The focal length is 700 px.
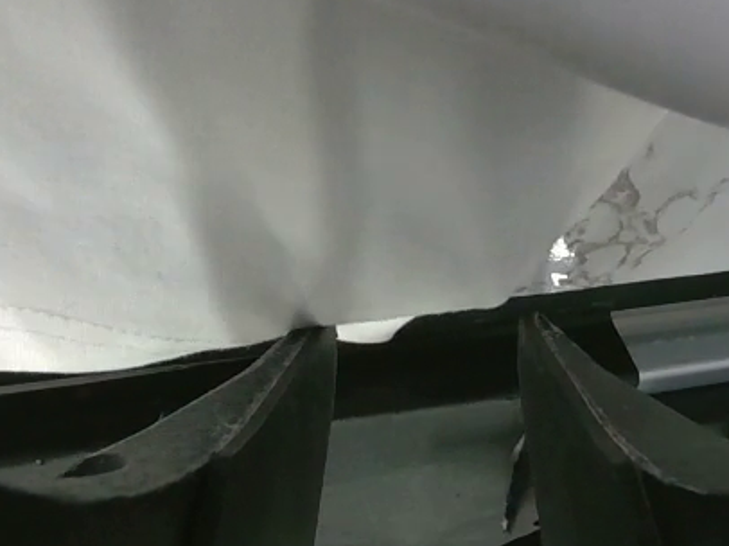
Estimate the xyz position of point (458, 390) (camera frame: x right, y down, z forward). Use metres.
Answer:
(0.023, 0.028, 0.170)

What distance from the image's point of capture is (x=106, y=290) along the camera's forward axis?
4.53 inches

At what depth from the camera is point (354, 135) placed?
0.320ft

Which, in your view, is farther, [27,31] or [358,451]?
[358,451]

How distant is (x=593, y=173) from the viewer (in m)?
0.110

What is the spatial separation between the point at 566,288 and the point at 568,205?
0.088ft

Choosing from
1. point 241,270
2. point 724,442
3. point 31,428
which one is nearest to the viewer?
point 724,442

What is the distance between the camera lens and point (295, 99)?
9.2cm

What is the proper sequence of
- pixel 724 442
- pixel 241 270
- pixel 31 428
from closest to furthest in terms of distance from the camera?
pixel 724 442
pixel 241 270
pixel 31 428

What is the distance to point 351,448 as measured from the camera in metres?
0.177

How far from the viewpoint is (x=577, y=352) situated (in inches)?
4.59

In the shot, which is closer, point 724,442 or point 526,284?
point 724,442

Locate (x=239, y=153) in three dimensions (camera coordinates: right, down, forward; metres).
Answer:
(-0.017, -0.016, 0.097)

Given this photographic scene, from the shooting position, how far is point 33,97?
88 millimetres

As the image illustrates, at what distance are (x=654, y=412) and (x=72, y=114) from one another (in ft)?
0.274

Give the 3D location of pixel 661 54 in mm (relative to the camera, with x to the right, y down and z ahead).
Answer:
(42, -31, 93)

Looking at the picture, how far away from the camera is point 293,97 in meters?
0.092

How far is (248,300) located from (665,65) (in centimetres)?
7.6

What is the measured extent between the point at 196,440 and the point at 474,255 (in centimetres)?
5.8

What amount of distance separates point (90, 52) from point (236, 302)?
0.050 metres

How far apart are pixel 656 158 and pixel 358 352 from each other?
8.7 cm

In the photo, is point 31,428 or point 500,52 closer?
point 500,52

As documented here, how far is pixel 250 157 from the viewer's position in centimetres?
9.8
